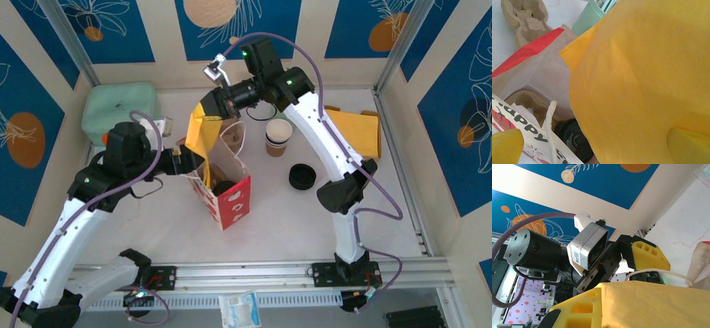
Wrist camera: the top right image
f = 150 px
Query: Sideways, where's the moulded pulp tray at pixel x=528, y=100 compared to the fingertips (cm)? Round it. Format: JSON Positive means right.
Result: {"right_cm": -16}
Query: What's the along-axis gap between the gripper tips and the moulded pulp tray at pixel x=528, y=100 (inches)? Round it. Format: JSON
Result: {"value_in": 9}
